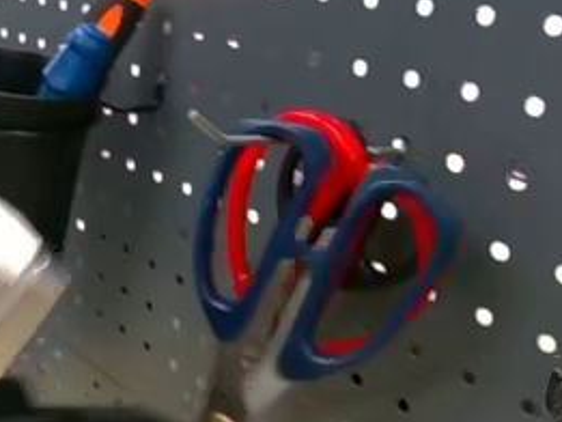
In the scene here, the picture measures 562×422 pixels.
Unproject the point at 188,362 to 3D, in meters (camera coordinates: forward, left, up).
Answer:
(0.431, 0.048, -0.078)

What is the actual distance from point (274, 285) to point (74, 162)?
13.6cm

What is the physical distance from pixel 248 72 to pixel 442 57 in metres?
0.096

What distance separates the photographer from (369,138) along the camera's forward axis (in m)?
0.315

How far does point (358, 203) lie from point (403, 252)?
0.028 meters

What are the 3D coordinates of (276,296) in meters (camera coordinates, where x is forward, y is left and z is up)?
(0.309, 0.002, -0.031)

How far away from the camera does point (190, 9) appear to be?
0.384 metres

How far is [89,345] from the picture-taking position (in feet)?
1.665

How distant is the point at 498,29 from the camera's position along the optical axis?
10.86 inches

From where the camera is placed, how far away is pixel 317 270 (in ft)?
0.963

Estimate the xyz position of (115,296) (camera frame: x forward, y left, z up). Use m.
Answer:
(0.475, 0.094, -0.048)

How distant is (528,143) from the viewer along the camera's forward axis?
0.275 meters

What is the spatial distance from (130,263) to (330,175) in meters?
0.201

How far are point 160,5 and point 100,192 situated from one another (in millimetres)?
115

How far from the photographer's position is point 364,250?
30.1 cm

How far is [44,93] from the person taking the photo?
369mm

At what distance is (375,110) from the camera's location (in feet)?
1.026

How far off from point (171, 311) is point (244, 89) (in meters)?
0.129
